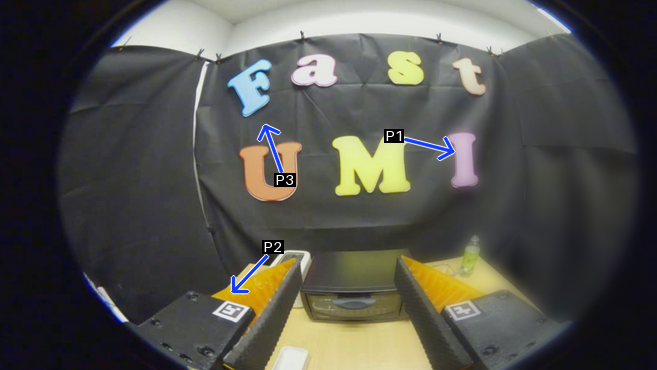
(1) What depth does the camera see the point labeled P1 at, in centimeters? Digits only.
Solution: 80.0
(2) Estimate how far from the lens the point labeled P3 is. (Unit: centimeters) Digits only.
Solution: 92.1
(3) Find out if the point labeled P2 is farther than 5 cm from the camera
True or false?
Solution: true
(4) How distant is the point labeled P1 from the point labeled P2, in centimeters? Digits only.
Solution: 99.7
